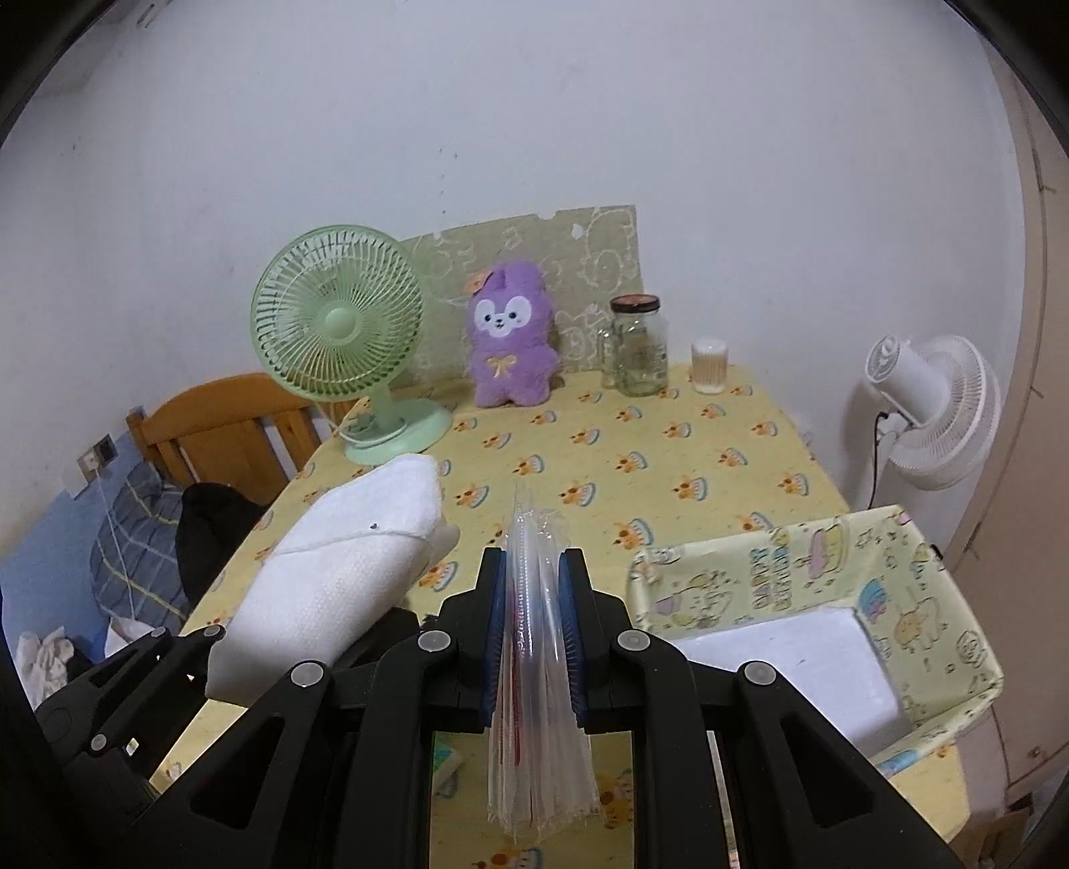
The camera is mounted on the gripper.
1. If the purple plush toy and the green desk fan were towed in a line straight toward the camera, would the green desk fan be in front?
yes
2. With +z pointing forward from the camera, does the purple plush toy have the lesser z coordinate compared with the green desk fan?
no
3. Sliding the purple plush toy away from the green desk fan? Push it right or left, as the camera sees it?
right
4. If the robot was trying to centre the green desk fan, did its aim overshoot to the left?
no
